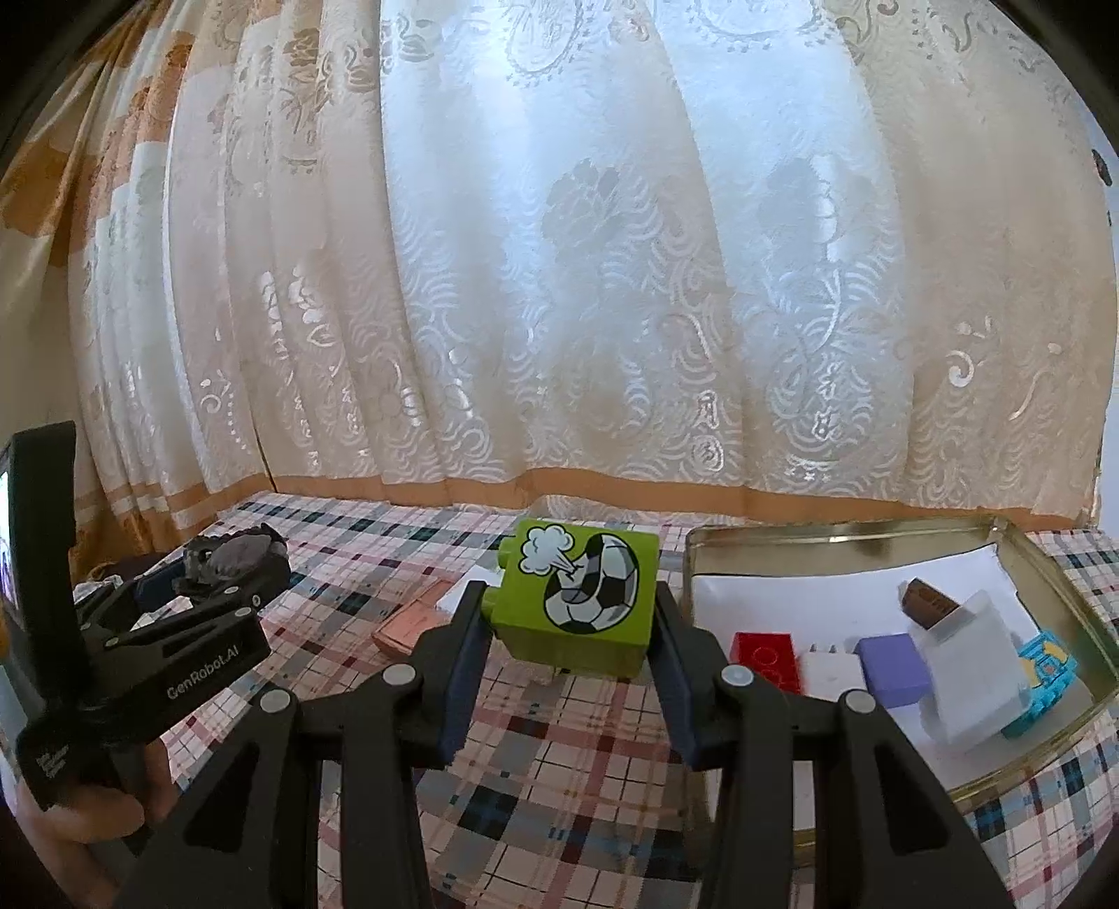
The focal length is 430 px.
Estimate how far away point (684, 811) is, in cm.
14.1
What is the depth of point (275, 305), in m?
0.381
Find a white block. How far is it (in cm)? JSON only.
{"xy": [831, 672], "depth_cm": 16.7}
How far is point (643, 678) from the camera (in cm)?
21.8
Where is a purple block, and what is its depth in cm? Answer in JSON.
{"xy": [891, 665], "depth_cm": 16.0}
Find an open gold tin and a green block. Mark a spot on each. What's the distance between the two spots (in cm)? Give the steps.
Open gold tin: at (838, 535), depth ≈ 25.1 cm
Green block: at (580, 595), depth ≈ 10.0 cm
Offset in the image plane ≈ 18.5 cm
Depth offset = 25.1 - 10.0 = 15.1 cm
Total distance = √(offset in the image plane² + depth offset²) = √(18.5² + 15.1²) = 23.9 cm
